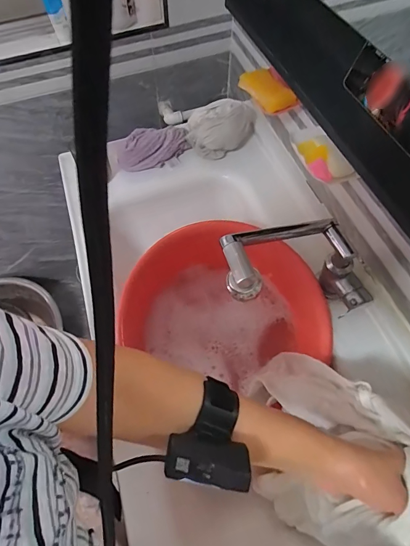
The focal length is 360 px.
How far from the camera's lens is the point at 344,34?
2.315 ft

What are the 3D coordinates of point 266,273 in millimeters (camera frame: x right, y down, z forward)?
(125, -2, 767)

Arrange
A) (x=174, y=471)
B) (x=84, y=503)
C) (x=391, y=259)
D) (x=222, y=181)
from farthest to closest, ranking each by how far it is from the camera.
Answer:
(x=222, y=181), (x=391, y=259), (x=84, y=503), (x=174, y=471)

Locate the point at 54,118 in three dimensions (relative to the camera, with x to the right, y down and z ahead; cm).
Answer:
(-45.8, -47.2, 102.0)

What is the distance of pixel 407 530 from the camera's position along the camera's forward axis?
36.7 centimetres

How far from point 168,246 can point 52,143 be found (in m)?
0.682

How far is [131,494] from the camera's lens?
54.1cm

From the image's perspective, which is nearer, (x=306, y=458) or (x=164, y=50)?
(x=306, y=458)

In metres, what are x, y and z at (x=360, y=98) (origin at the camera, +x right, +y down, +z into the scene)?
(0.215, -0.244, 0.496)

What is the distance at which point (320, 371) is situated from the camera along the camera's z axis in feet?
1.946

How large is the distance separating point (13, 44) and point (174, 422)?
1.098 meters

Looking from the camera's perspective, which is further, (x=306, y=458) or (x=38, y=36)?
(x=38, y=36)

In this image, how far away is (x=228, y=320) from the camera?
724mm

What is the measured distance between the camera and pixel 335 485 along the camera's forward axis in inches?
15.19

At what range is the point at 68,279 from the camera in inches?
66.79

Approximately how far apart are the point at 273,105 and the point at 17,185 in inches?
34.72

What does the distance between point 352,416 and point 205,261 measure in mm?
369

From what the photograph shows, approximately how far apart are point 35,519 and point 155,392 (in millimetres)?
135

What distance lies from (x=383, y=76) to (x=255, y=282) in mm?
314

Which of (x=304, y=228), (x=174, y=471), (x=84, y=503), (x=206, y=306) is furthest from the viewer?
(x=206, y=306)

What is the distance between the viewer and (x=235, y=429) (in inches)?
14.24

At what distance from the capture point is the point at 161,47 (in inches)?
38.38
